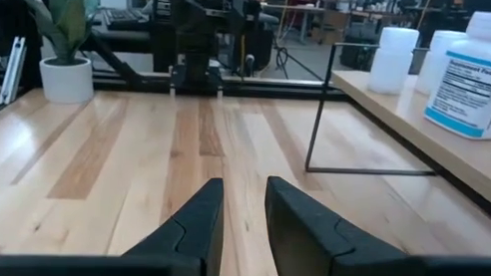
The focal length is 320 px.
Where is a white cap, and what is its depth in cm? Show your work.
Pixel: (400, 38)
Edge pixels: (380, 37), (416, 41)
Size in the image = √((416 - 380)² + (41 - 37)²) = 36 px
True size ≈ 3.5 cm
Depth = focal length · true size / size in the image = 320 · 3.5 / 36 = 31.1 cm
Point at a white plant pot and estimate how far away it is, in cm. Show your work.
Pixel: (67, 80)
Edge pixels: (42, 80), (92, 80)
Size in the image = 92 - 42 = 50 px
True size ≈ 10.1 cm
Depth = focal length · true size / size in the image = 320 · 10.1 / 50 = 64.6 cm
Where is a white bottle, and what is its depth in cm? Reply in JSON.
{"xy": [480, 94], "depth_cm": 22.3}
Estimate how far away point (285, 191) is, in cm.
9.2
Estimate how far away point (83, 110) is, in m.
0.582
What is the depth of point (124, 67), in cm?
79.0
